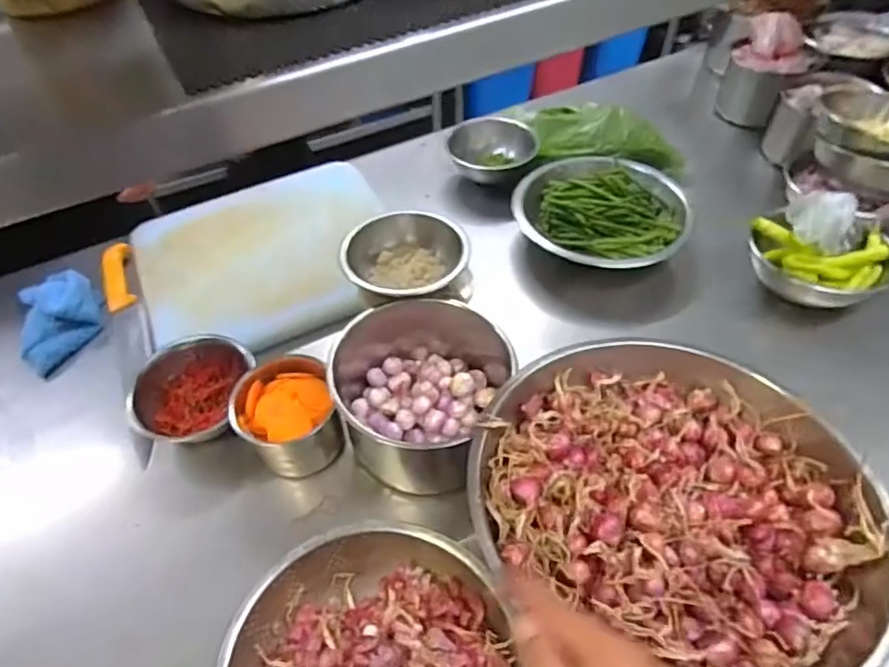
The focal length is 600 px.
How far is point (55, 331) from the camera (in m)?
0.843
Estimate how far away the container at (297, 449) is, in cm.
70.5
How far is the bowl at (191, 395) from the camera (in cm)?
75.3
